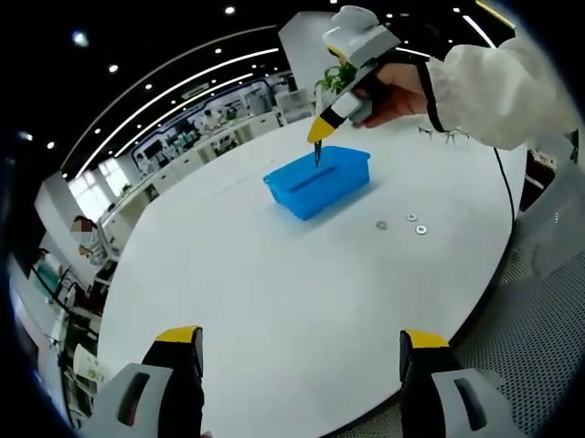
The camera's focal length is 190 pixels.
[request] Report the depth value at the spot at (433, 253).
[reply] 0.191 m
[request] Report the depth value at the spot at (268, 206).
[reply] 0.364 m
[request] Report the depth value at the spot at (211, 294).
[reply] 0.244 m
